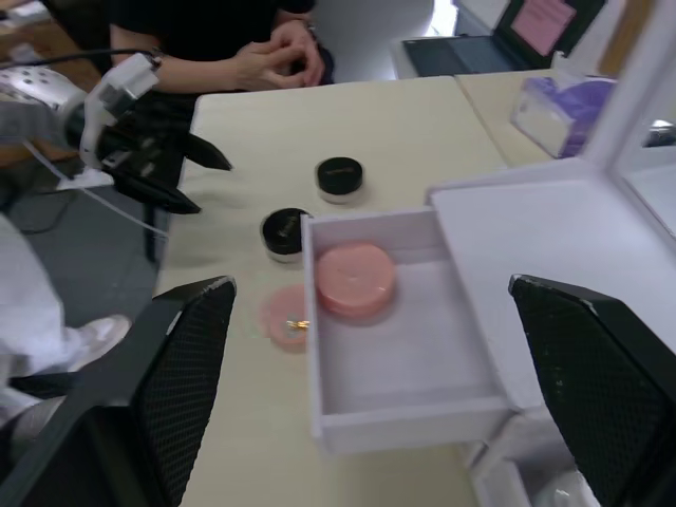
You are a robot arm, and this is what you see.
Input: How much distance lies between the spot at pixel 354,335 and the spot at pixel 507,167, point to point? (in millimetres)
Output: 333 millimetres
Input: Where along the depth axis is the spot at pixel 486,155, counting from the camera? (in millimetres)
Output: 513 millimetres
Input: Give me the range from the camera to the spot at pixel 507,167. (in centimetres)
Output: 49.7 centimetres
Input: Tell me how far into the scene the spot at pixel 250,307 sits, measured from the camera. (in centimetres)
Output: 37.3 centimetres
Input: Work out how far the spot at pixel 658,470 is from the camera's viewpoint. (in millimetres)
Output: 60 millimetres
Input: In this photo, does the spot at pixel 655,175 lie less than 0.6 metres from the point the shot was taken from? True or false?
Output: True
